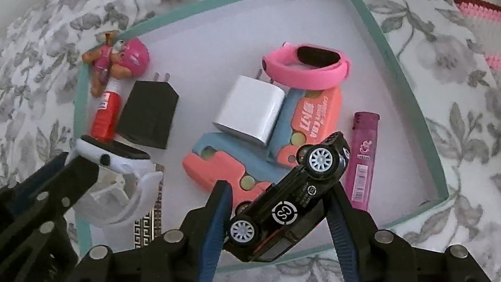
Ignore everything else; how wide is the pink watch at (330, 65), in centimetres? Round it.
The pink watch at (330, 65): about 7 cm.
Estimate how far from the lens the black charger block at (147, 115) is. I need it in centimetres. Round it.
The black charger block at (147, 115) sits about 19 cm away.
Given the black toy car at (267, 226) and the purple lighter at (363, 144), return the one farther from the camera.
The purple lighter is more distant.
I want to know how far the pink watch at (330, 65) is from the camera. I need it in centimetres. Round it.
It's roughly 18 cm from the lens.
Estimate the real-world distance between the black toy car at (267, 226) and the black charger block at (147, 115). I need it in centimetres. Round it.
Just about 14 cm.
